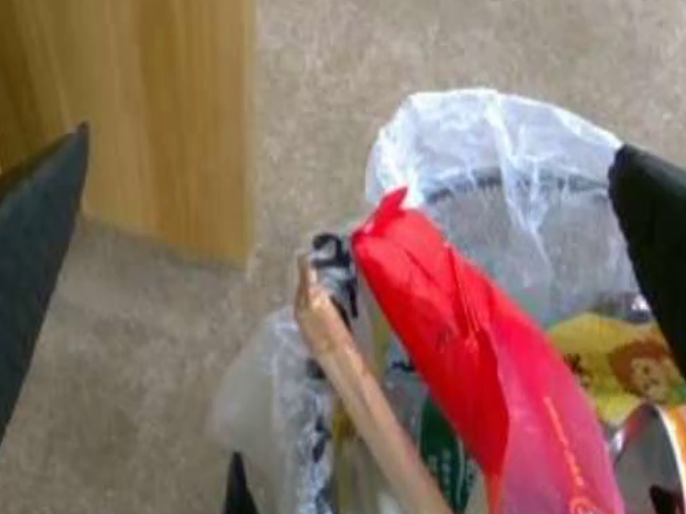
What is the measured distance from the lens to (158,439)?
0.557m

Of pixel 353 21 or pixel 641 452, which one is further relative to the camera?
pixel 353 21

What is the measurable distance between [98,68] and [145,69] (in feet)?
0.142

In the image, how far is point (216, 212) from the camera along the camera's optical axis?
579 millimetres

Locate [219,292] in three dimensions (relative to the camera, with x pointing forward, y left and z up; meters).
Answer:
(0.629, 0.118, -0.024)

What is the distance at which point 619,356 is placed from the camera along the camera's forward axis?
0.344 meters

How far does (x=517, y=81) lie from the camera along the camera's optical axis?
824 mm

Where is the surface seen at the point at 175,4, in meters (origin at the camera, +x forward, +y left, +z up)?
(0.453, 0.119, 0.133)

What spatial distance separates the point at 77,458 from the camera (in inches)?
21.10

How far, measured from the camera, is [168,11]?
46.0 centimetres

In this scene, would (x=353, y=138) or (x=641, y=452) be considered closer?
(x=641, y=452)

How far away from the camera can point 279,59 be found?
816 millimetres

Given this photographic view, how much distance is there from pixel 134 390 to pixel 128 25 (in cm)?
23.6

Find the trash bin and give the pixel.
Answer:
[494,316]

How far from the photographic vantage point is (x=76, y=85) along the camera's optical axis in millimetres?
529

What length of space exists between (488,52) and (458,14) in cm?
6.7

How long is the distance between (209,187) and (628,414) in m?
0.355
